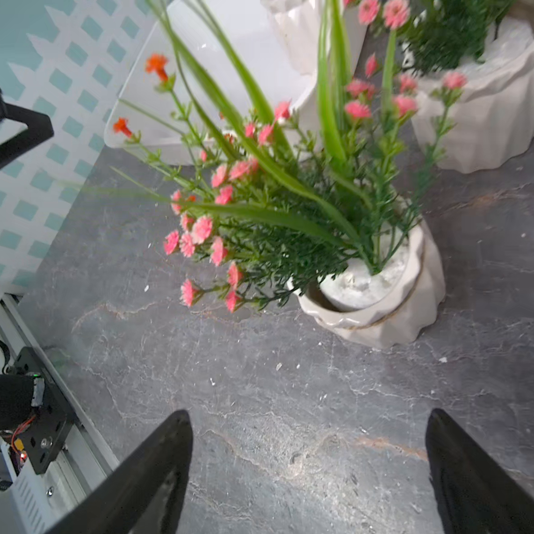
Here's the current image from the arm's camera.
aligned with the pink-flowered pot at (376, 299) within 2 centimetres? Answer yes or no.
no

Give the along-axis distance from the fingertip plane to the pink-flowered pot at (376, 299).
8.2 centimetres

